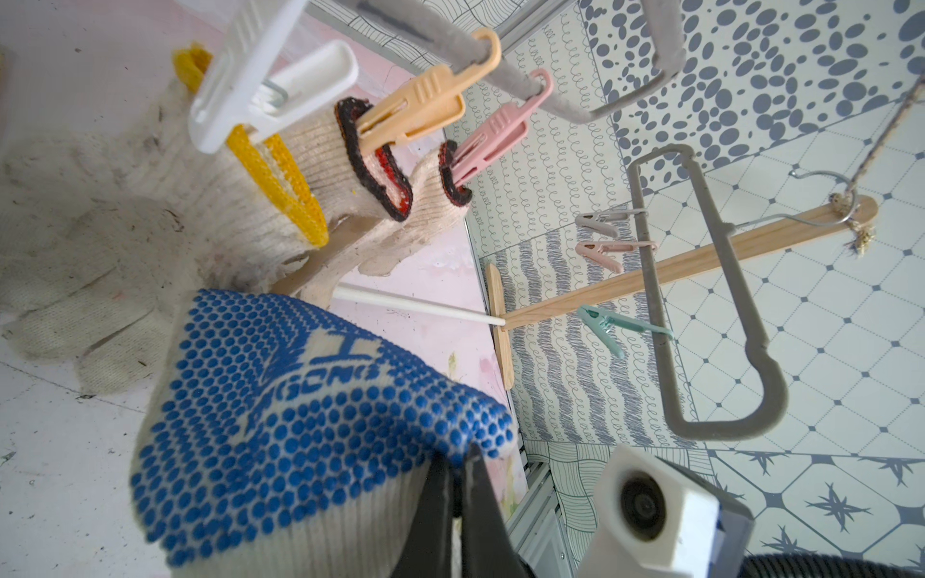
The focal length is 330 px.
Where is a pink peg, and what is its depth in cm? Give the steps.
Location: (495, 135)
Opposite edges: (490, 116), (517, 143)
Size in pixels = √((517 − 490)² + (143 − 116)²) = 38 px
Physical size ≈ 2.0 cm
Depth = focal length × physical size / size in pixels = 330 × 2.0 / 38 = 17.4 cm
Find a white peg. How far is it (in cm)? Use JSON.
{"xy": [251, 85], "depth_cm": 9.6}
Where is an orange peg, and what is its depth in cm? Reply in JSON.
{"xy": [415, 110], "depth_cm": 13.6}
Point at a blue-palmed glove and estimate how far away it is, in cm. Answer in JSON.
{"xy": [299, 425], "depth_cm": 9.0}
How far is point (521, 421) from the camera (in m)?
0.650
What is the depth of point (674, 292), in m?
0.472
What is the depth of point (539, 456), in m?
0.629
